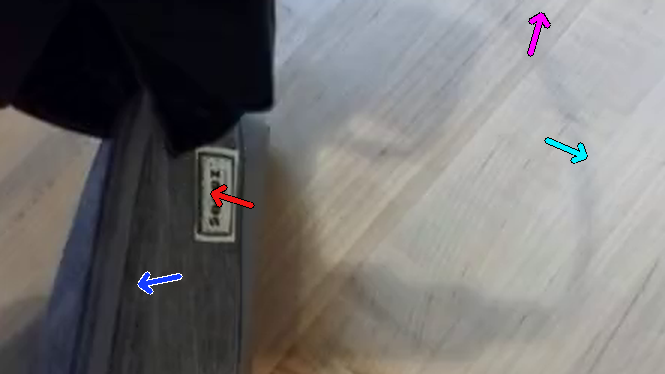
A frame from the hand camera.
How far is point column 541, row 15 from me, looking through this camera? Relative to the camera, point column 541, row 15 sits at a depth of 10.4 inches.
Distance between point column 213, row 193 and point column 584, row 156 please Straight-line distance, point column 213, row 193 to point column 584, row 156: 6.5 inches.
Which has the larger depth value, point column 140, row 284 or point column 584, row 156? Depth comparison of point column 140, row 284 and point column 584, row 156: the farther is point column 584, row 156.
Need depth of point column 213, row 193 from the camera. The distance between the lens and point column 213, row 193 is 8.3 inches.
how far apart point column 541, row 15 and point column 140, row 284 Between point column 541, row 15 and point column 140, row 284, the distance is 8.5 inches.
